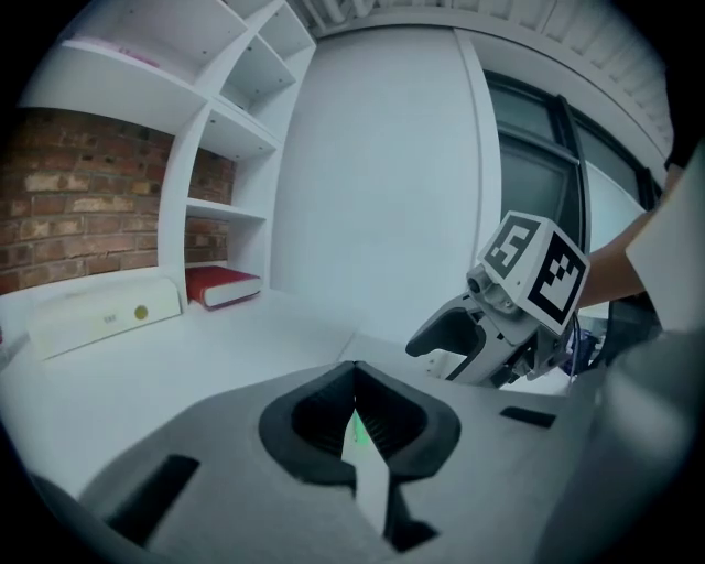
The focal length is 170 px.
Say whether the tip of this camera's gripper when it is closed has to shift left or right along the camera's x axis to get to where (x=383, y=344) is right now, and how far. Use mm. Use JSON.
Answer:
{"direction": "right", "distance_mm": 75}

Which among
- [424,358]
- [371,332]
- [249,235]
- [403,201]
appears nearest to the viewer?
[424,358]

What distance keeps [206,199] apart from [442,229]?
3.227ft

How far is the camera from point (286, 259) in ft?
2.922

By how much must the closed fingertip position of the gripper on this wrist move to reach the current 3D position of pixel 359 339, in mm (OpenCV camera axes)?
(11, 109, 333)

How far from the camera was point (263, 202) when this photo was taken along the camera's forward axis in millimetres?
489

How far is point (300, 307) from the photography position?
0.442 meters

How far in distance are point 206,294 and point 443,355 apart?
0.586 m

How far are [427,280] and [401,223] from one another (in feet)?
0.903

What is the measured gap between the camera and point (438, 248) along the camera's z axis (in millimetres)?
656

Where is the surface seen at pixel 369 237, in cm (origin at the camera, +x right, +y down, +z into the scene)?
(7.6, -19.8, 73.4)

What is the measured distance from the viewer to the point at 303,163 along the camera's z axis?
2.554ft

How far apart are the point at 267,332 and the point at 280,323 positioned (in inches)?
1.83

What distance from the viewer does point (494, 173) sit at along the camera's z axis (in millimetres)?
526

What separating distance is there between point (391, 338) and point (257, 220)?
2.486 feet

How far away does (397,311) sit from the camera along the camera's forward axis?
74.7 centimetres

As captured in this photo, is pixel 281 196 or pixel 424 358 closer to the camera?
pixel 424 358

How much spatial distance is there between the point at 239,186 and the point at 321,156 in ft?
1.491

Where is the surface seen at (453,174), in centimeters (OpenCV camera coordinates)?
(43.8, -46.5, 58.7)

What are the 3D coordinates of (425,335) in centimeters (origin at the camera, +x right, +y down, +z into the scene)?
(9.6, 7.2, 20.3)

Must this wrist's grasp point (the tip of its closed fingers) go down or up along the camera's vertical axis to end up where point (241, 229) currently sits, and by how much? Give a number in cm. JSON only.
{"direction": "up", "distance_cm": 24.3}

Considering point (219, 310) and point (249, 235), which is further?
point (249, 235)

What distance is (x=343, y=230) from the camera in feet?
2.516

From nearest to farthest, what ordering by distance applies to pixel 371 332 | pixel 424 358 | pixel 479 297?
1. pixel 479 297
2. pixel 424 358
3. pixel 371 332

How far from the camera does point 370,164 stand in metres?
0.680

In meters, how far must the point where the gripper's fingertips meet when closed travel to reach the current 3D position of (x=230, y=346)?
0.248

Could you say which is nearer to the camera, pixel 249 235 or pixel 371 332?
pixel 249 235
